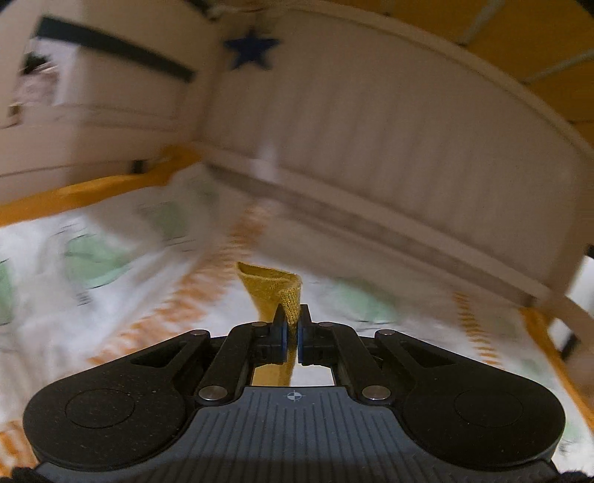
how far is it pixel (481, 143) to pixel (349, 257)
1. 267.9 in
2. 126.8 in
3. 28.4 in
4. 60.0 in
Answer:
3
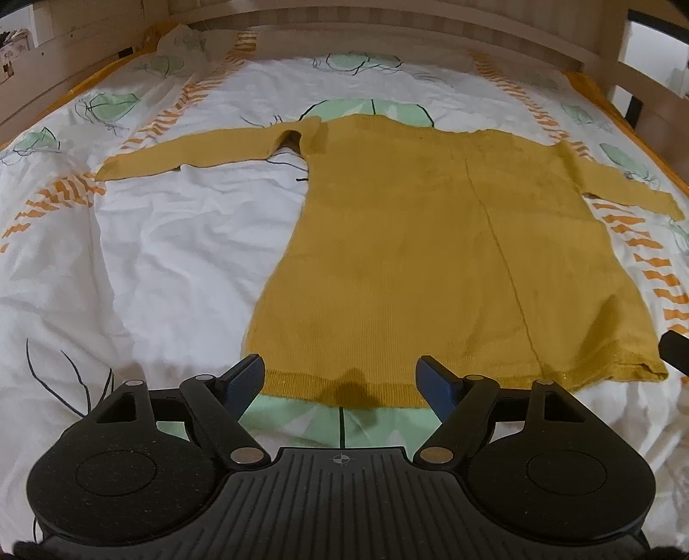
how far is it pixel (296, 190) to pixel (149, 60)
1. 15.9 in
2. 30.8 in
Answer:
2
